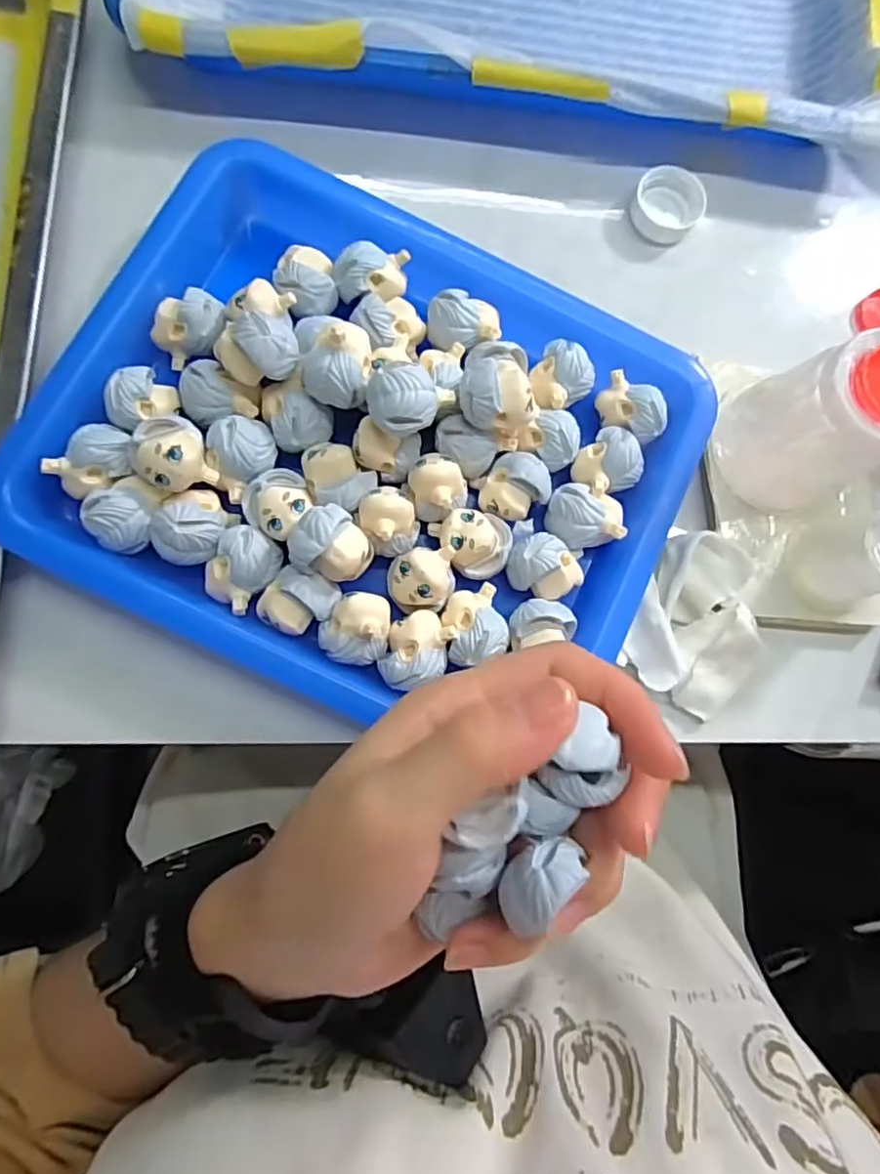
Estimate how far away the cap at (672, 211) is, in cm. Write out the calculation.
Endpoints: (666, 165), (666, 247)
Physical size ≈ 3.6 cm
Size in the image = 247 - 165 = 82 px
Focal length ≈ 620 px
Depth = focal length * physical size / size in the image = 620 * 3.6 / 82 = 27.2 cm
